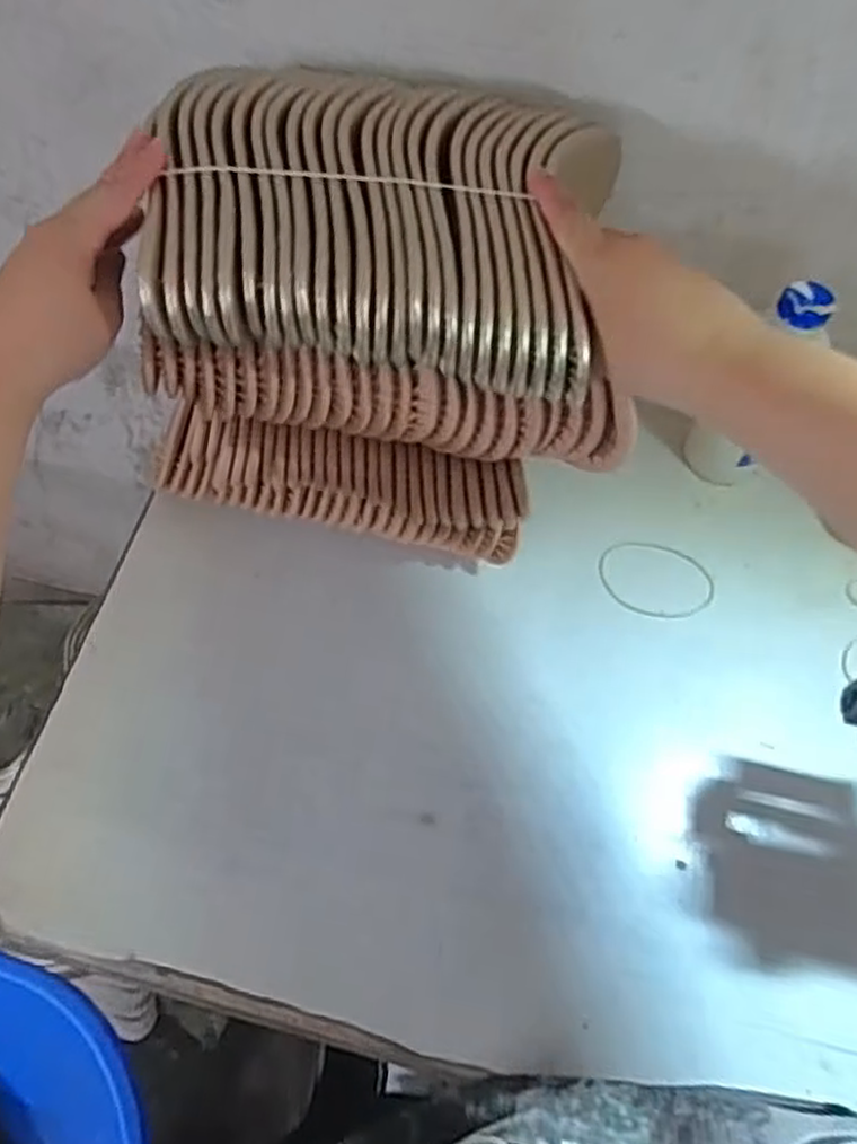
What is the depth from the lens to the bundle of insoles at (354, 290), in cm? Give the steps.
Opposite edges: (148, 200), (608, 196)
Actual size parallel to the image plane: about 27.3 cm
Size in pixels = sqrt((608 - 148)^2 + (200 - 196)^2) = 460 px
Focal length: about 820 px
Distance from the camera = focal length * actual size / size in pixels = 820 * 27.3 / 460 = 48.7 cm
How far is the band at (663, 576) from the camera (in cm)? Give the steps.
Opposite edges: (597, 570), (715, 593)
Actual size parallel to the image plane: about 9.0 cm
Size in pixels = sqrt((715 - 597)^2 + (593 - 570)^2) = 120 px
Distance from the camera = focal length * actual size / size in pixels = 820 * 9.0 / 120 = 61.5 cm
